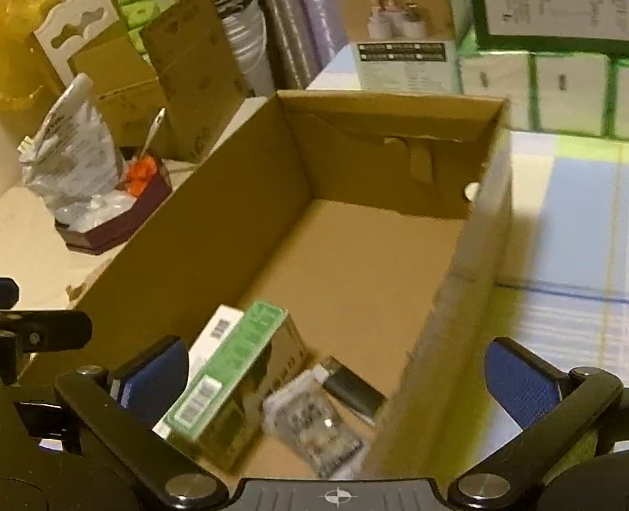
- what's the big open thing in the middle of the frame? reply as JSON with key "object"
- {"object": "cardboard box"}
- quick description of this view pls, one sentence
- A gripper's two blue-padded fingers are over an open cardboard box holding a few small packaged items, with a checked cloth and more packages around it.
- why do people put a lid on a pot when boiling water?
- The lid traps heat, so the water boils faster and uses less energy.
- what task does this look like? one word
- Packing
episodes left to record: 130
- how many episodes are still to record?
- There are 130 episodes left to record.
- What's the depth to point (x=314, y=194)?
- 52 cm.
